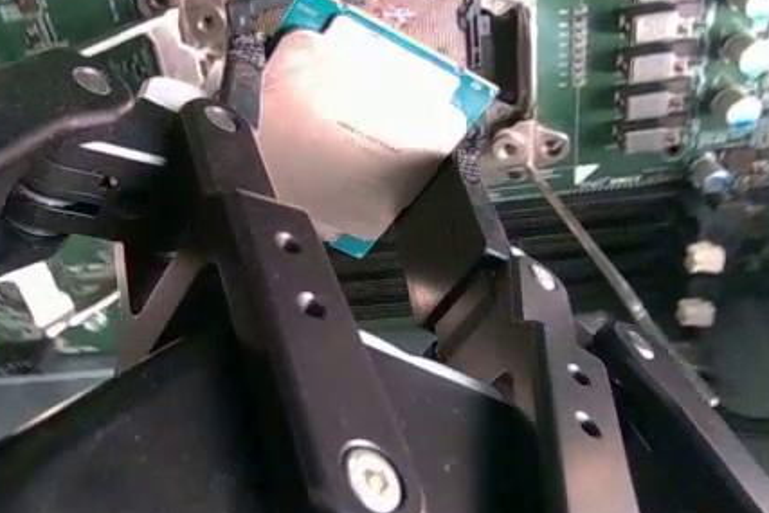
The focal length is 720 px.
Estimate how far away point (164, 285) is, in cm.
9.8
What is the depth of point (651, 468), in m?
0.10
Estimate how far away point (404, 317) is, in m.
0.23
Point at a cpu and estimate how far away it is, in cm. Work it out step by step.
Location: (375, 130)
Endpoints: (264, 78), (432, 176)
Size in pixels = sqrt((432 - 264)^2 + (176 - 78)^2) = 194 px
Real size: about 4.1 cm
Depth = focal length * real size / size in pixels = 720 * 4.1 / 194 = 15.2 cm
